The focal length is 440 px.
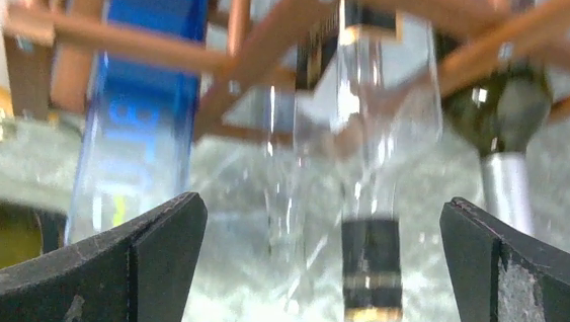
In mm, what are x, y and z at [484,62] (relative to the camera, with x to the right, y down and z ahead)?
(107, -53, 222)

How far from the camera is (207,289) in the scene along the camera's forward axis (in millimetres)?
406

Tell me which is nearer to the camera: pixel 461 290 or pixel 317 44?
pixel 461 290

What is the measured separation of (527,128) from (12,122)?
1.527ft

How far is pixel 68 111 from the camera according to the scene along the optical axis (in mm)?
318

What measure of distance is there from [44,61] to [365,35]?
168 millimetres

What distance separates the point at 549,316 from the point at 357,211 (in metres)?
0.146

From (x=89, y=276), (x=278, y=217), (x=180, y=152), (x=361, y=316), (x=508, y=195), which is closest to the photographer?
(x=89, y=276)

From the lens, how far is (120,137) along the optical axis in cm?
26.9

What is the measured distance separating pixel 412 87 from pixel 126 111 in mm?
169

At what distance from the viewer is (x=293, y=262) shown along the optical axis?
1.257 ft

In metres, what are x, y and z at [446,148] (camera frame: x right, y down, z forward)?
(0.139, -0.011, 0.362)

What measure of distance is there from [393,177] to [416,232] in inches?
5.93

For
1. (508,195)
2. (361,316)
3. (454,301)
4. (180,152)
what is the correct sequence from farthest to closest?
(454,301) > (180,152) > (508,195) > (361,316)

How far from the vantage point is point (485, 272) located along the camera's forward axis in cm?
10.1

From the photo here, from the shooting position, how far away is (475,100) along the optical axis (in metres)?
0.268

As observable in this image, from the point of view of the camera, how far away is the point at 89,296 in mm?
89

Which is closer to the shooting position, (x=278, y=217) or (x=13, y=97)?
(x=13, y=97)

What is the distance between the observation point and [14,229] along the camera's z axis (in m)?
0.288

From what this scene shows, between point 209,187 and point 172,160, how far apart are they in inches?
6.33

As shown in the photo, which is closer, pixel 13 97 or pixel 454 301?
pixel 13 97

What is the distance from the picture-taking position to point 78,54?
12.80 inches

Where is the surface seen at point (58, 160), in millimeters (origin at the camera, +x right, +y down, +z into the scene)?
(-247, -1, 516)
